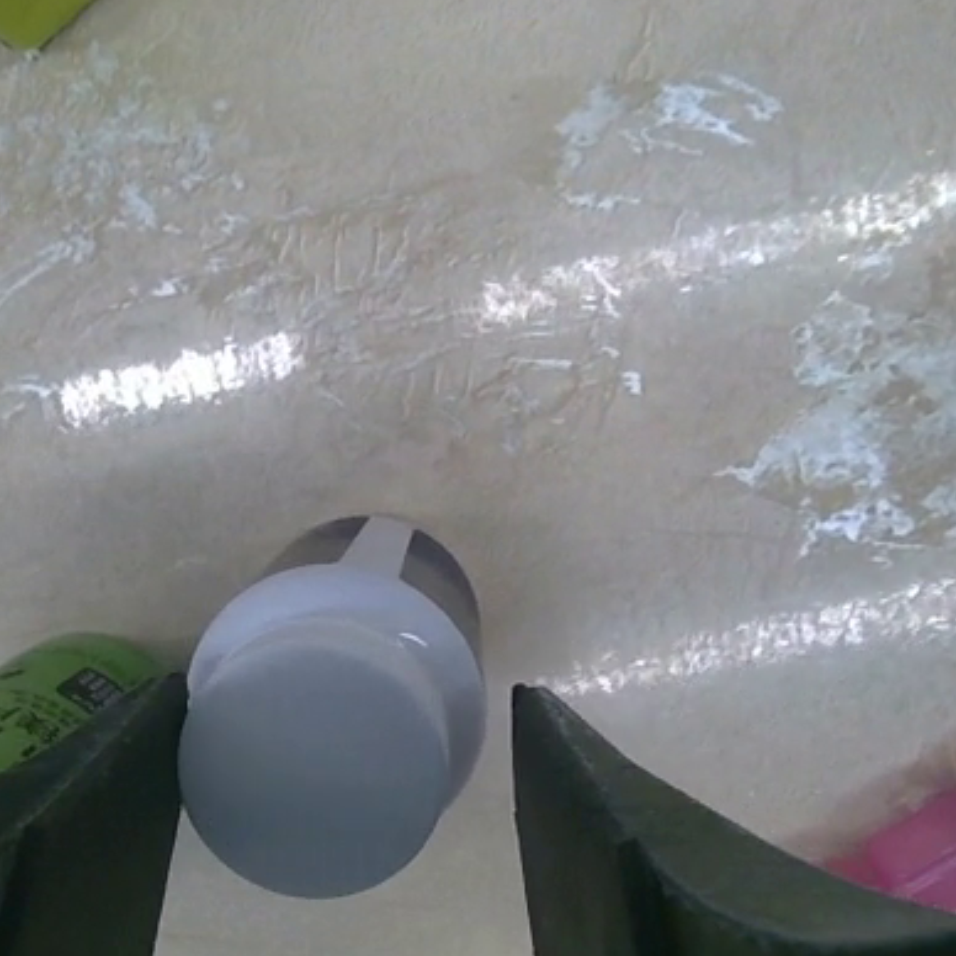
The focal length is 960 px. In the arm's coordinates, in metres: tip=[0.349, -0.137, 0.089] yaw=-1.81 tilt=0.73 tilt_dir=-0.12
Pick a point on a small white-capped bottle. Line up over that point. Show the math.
Small white-capped bottle: pixel (336, 735)
Where the gripper would land: (347, 698)
Gap right in the image ≈ 0.001 m
Gap up in the image ≈ -0.001 m
Image right, in the arm's axes = (cos(yaw), sin(yaw)) = (cos(-1.81), sin(-1.81)) = (-0.237, -0.972)
Image up, in the arm's axes = (-sin(yaw), cos(yaw)) = (0.972, -0.237)
Move = gap right * image right + gap up * image up = 0.001 * (-0.237, -0.972) + (-0.001) * (0.972, -0.237) = (-0.001, -0.001) m
Target = tip + move = (0.349, -0.137) + (-0.001, -0.001) = (0.348, -0.138) m
Length of the move = sqrt((-0.001)^2 + (-0.001)^2) = 0.001 m
Lined up before the move (within 0.02 m)? 0.001 < 0.02, so yes
